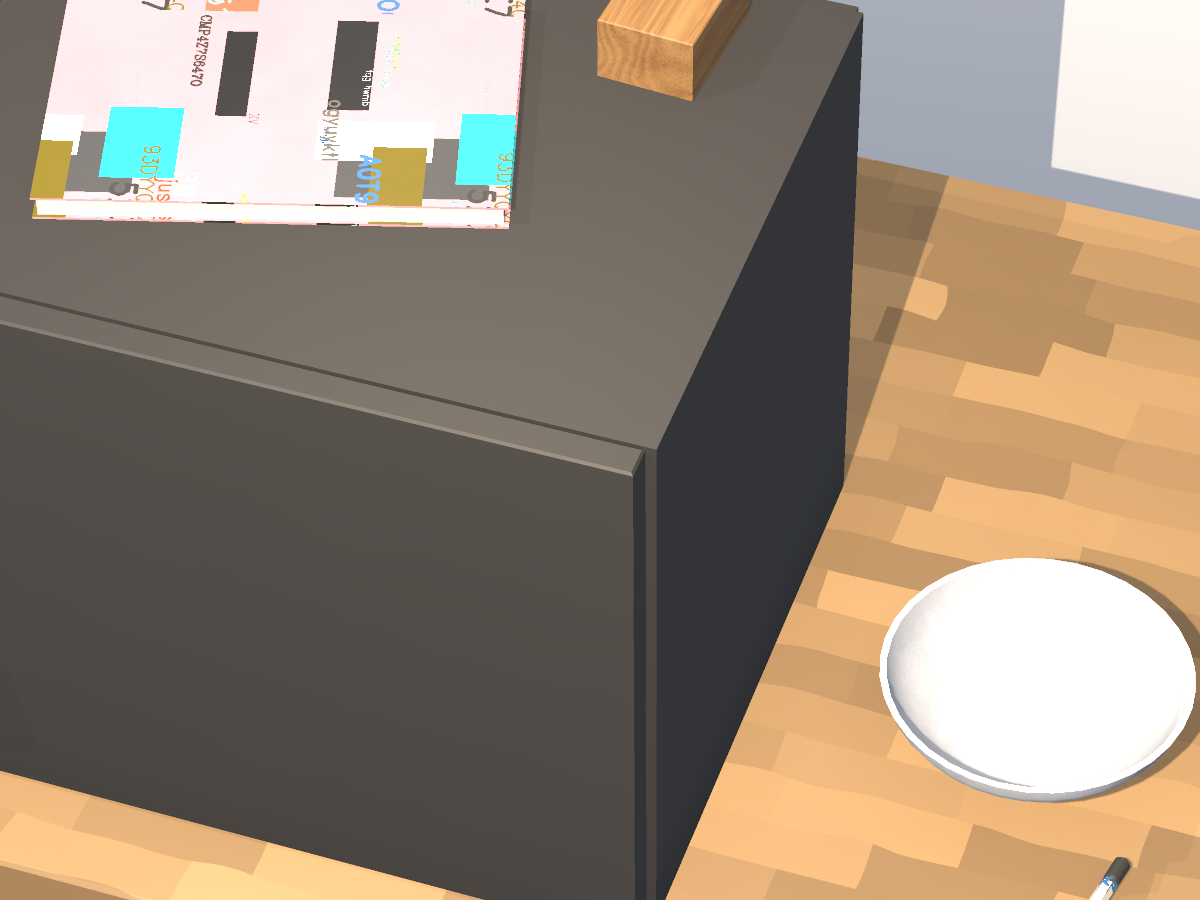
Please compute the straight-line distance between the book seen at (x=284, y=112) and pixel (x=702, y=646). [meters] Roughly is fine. Roughly 0.3 meters in a straight line.
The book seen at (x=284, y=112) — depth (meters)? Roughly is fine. About 1.8 meters.
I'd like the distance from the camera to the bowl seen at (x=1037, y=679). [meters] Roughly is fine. It's roughly 2.0 meters from the lens.
